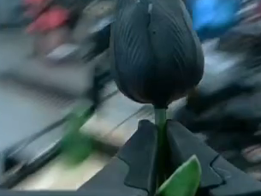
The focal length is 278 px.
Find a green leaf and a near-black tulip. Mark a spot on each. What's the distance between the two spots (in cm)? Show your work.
Green leaf: at (181, 185), depth ~ 6.5 cm
Near-black tulip: at (157, 43), depth ~ 10.2 cm
Gap across the image ~ 3.9 cm
Depth gap = 10.2 - 6.5 = 3.7 cm
Straight-line distance = sqrt(gap across the image**2 + depth gap**2) = sqrt(3.9**2 + 3.7**2) = 5.4 cm
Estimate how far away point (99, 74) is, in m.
1.041
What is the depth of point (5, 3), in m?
4.320
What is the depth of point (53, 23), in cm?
440.7
